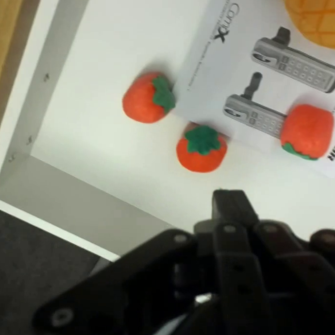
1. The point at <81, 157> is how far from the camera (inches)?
18.6 in
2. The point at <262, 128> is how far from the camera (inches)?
15.9 in
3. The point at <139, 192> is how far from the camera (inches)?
19.5 in
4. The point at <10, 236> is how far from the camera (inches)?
64.4 in
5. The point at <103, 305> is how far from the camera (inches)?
3.6 in
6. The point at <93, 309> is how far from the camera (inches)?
3.5 in
